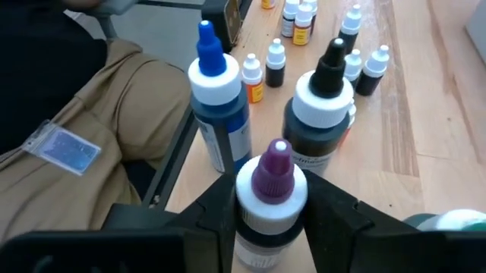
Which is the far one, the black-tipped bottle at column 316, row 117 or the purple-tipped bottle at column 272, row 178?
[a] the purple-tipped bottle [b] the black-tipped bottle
b
